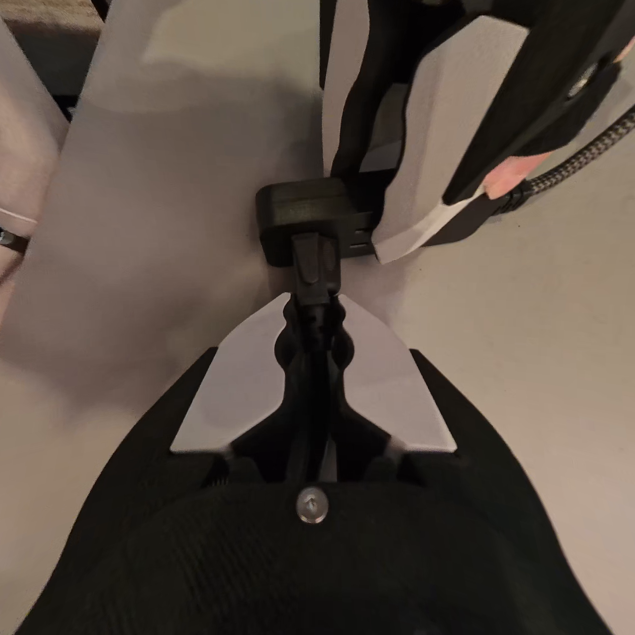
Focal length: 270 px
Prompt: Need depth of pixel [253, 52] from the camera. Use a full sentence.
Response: In camera coordinates, pixel [253, 52] has a depth of 19.4 cm.

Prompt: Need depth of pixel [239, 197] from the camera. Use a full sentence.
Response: In camera coordinates, pixel [239, 197] has a depth of 16.6 cm.

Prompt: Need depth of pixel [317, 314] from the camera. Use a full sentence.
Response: In camera coordinates, pixel [317, 314] has a depth of 12.3 cm.

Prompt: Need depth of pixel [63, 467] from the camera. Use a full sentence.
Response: In camera coordinates, pixel [63, 467] has a depth of 12.8 cm.

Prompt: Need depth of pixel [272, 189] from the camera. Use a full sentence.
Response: In camera coordinates, pixel [272, 189] has a depth of 12.6 cm.

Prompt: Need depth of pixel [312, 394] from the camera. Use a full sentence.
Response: In camera coordinates, pixel [312, 394] has a depth of 13.3 cm.

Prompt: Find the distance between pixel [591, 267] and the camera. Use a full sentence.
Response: From the viewpoint of this photo, pixel [591, 267] is 15.8 cm away.

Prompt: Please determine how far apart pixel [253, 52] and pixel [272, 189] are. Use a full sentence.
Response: The distance separating pixel [253, 52] and pixel [272, 189] is roughly 15.0 cm.

